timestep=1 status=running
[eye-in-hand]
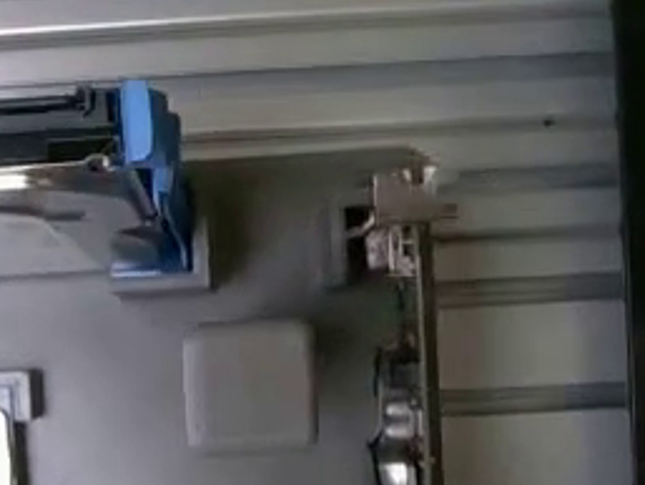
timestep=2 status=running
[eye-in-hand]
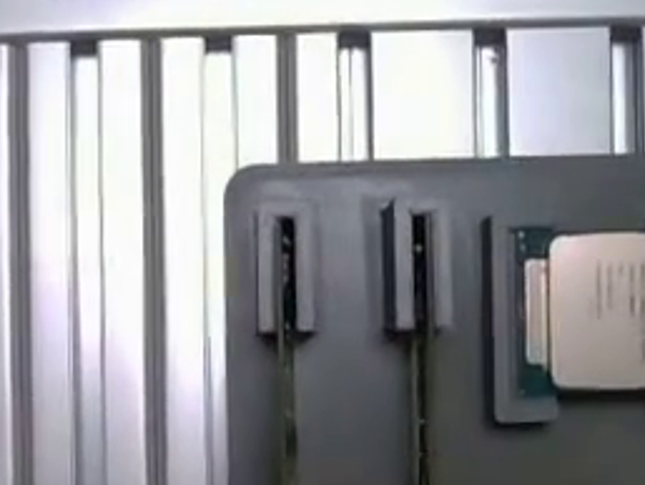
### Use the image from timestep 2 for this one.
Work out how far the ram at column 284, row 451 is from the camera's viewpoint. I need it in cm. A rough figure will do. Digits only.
27

